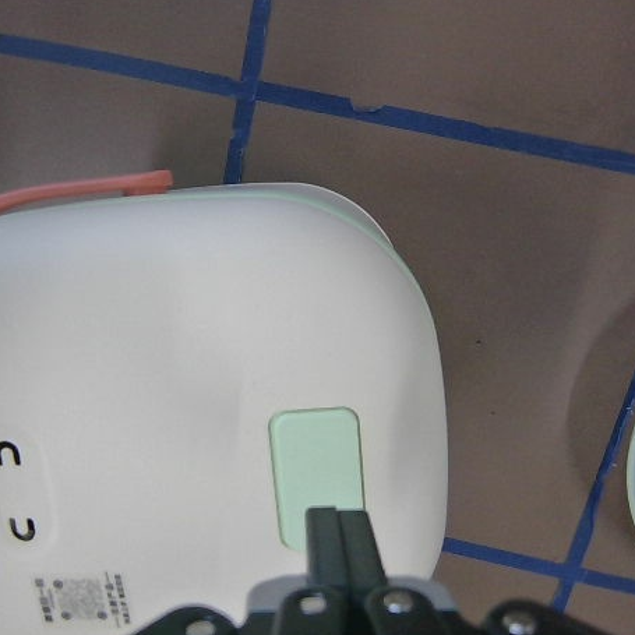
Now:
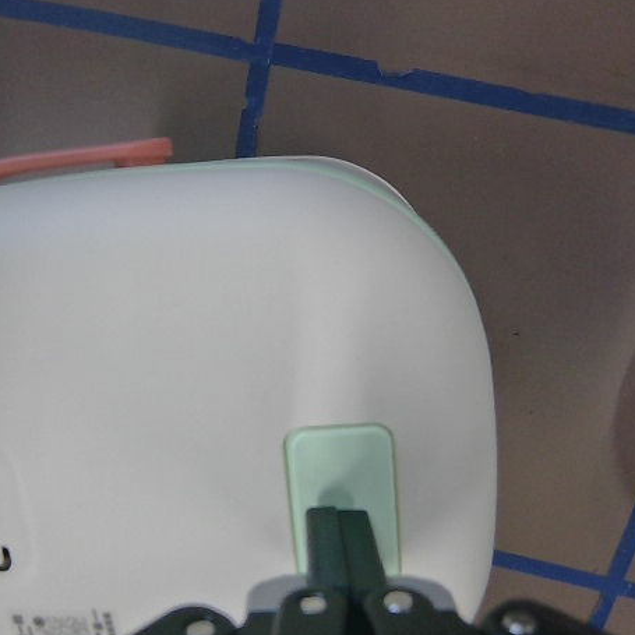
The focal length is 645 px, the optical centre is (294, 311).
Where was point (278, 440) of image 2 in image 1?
[263, 422]
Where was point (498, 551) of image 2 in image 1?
[466, 543]
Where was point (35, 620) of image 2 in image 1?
[55, 583]
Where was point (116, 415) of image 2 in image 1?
[128, 402]
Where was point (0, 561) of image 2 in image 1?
[25, 531]
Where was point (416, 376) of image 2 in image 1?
[377, 368]
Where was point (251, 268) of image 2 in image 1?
[241, 280]
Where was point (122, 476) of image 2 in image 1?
[132, 455]
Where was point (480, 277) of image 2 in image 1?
[445, 290]
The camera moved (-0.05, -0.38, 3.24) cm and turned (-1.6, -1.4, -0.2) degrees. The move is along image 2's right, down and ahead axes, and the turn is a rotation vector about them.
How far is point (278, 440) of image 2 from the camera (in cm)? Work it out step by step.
Same point in image 1: (263, 422)
Lens distortion: small
Without the rotation = (263, 422) rotated by (1.6, 1.4, 0.2) degrees = (279, 403)
Disparity in y = 403 - 440 = -37 px
Pixels from centre = 403 - 311 = 92 px
Depth = (focal length * move down - pixels from centre * move ahead) / disparity = (645 * (-0.38) - 92 * 3.24) / (-37) = (-245.1 - 298.08) / (-37) = -543.18 / (-37) = 14.7 cm
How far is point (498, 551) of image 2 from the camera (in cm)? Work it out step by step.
Same point in image 1: (466, 543)
Lens distortion: small
Without the rotation = (466, 543) rotated by (1.6, 1.4, 0.2) degrees = (480, 525)
Disparity in y = 525 - 551 = -26 px
Pixels from centre = 525 - 311 = 214 px
Depth = (focal length * move down - pixels from centre * move ahead) / disparity = (645 * (-0.38) - 214 * 3.24) / (-26) = (-245.1 - 693.36) / (-26) = -938.46 / (-26) = 36.1 cm
